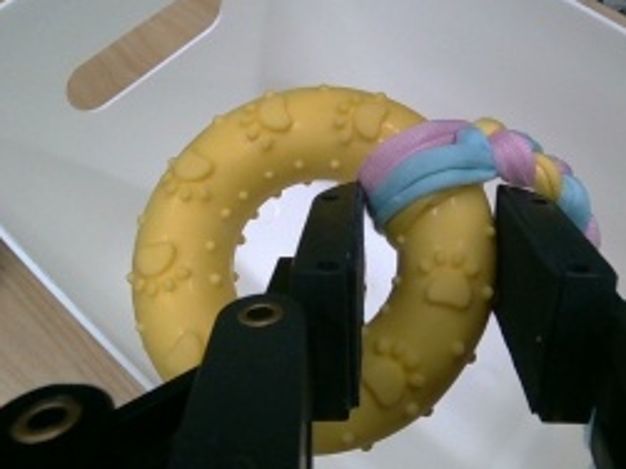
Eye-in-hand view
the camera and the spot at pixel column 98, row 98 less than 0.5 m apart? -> yes
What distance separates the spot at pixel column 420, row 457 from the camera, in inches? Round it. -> The spot at pixel column 420, row 457 sits about 10 in away.
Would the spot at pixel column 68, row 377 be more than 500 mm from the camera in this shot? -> no
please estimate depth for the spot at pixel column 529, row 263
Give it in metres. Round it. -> Depth: 0.08 m.
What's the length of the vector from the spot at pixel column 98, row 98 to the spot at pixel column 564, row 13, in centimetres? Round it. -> Approximately 29 cm.
